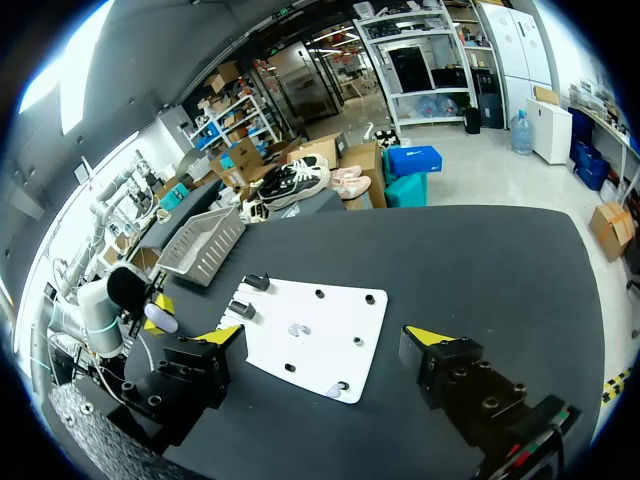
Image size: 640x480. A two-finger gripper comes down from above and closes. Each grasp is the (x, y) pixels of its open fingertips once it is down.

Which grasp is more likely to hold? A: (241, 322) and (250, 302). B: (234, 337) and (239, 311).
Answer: A

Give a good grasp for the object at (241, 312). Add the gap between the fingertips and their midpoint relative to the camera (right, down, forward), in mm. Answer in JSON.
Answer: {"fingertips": [[237, 326], [254, 298]], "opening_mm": 62, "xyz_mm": [-140, 110, 349]}

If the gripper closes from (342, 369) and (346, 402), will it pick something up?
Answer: Yes

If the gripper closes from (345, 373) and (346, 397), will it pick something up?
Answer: Yes

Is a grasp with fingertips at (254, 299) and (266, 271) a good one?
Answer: Yes

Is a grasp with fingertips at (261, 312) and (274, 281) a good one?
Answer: No

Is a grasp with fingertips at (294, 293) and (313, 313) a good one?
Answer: No

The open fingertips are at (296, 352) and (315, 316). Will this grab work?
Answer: Yes

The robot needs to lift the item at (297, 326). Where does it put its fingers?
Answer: [[288, 343], [317, 321]]

